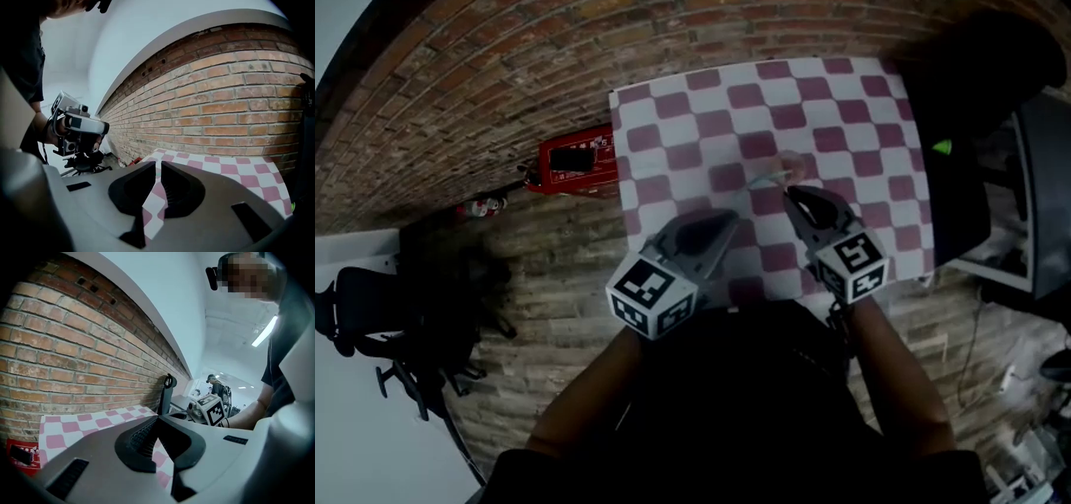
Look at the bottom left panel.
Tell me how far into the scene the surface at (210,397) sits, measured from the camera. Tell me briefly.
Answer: Approximately 192 mm.
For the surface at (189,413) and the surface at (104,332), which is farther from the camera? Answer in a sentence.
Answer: The surface at (104,332) is more distant.
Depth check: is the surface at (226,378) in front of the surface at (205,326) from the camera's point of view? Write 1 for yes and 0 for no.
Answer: 0
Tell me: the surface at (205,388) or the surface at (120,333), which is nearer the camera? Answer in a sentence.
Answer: The surface at (120,333) sits closer.
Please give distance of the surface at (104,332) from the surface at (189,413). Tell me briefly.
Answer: About 495 mm.
